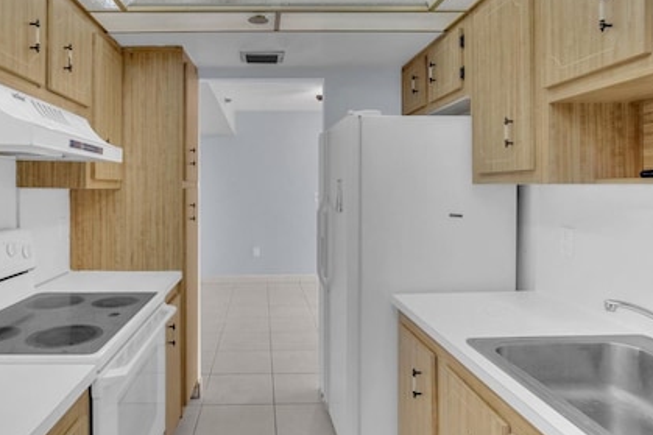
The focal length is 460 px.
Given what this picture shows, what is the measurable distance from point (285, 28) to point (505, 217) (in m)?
1.41

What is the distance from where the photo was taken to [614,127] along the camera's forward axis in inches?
70.0

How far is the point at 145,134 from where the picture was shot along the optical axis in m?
2.53

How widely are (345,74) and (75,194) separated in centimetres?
193

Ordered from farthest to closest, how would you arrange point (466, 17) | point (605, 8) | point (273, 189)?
point (273, 189), point (466, 17), point (605, 8)

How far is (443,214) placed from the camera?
7.35 feet

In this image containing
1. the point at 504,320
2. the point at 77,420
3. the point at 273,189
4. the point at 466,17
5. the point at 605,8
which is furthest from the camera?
the point at 273,189

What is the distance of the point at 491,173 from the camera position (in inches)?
82.0

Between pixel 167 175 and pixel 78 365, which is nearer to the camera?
pixel 78 365

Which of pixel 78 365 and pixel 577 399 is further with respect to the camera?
pixel 577 399

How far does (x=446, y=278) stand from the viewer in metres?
2.25

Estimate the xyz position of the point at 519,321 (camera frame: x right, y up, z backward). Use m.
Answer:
(0.69, -0.38, -1.83)

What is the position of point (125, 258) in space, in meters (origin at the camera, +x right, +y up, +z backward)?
(-1.14, -0.23, -2.51)

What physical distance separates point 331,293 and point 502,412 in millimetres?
1368

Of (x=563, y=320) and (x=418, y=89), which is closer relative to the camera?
(x=563, y=320)

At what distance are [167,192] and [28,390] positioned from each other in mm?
1593

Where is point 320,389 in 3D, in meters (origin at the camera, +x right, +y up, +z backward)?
(-0.06, -1.13, -3.15)

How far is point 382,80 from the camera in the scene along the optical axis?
129 inches

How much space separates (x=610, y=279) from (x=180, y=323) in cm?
204

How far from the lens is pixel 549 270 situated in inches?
85.8

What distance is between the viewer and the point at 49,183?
1967mm

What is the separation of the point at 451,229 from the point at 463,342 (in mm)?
755

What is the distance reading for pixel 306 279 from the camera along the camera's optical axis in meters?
6.60
